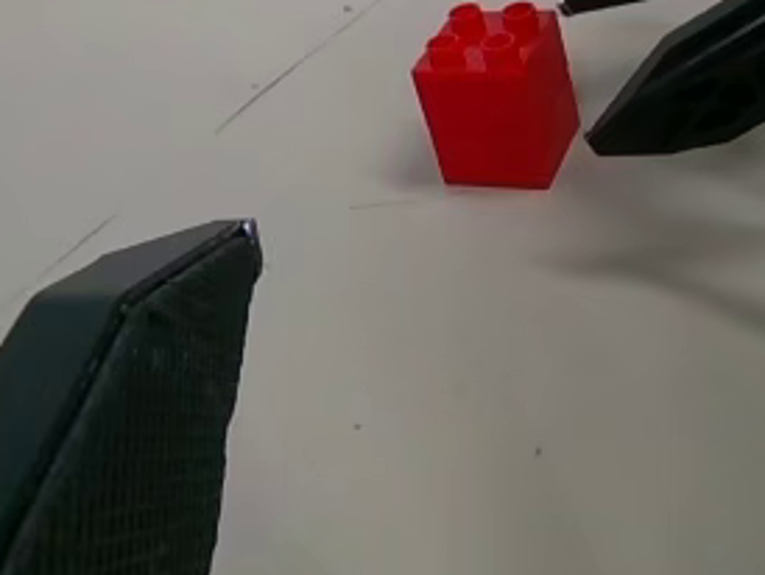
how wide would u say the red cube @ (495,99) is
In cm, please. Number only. 4.2
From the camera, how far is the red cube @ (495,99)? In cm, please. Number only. 27.3
